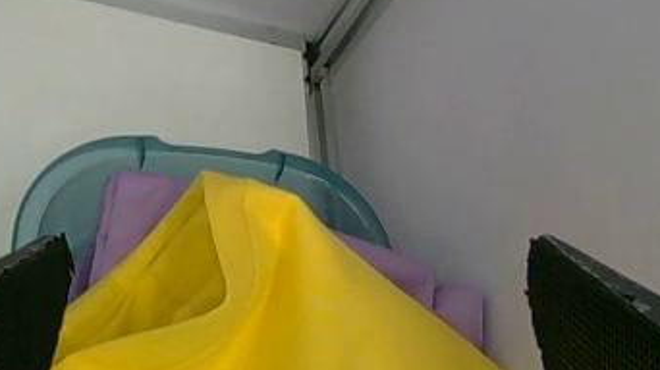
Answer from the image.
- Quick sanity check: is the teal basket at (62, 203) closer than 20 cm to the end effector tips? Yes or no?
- no
